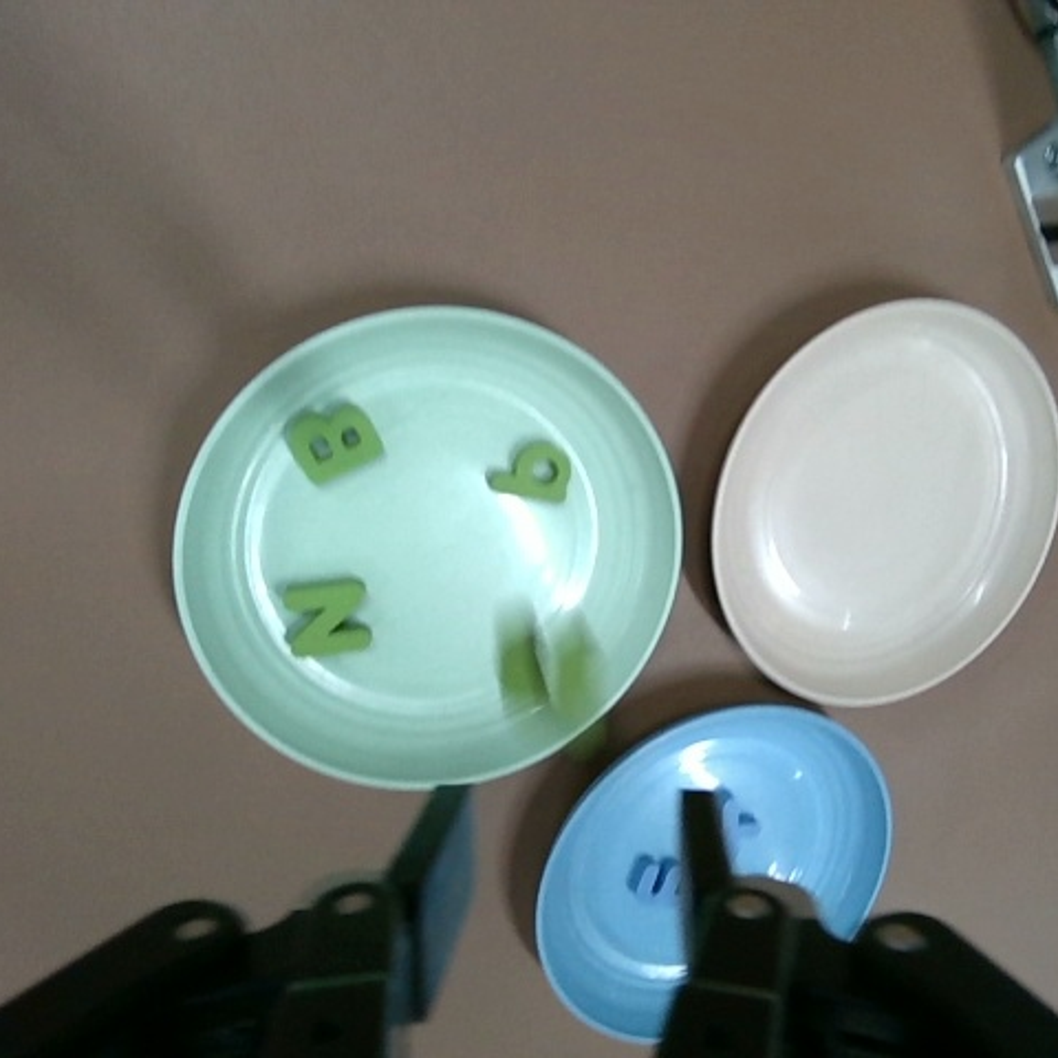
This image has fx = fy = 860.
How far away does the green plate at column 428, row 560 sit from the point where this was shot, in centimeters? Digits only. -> 35.5
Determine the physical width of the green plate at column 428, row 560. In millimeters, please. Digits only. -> 194
